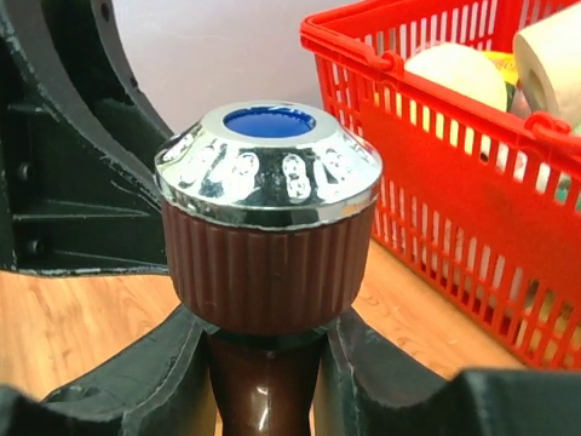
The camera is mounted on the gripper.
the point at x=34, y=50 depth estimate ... 16 cm
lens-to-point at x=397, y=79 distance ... 42 cm
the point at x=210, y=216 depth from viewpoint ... 8 cm
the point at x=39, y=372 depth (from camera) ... 49 cm
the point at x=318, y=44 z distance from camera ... 50 cm
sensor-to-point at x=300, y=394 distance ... 10 cm
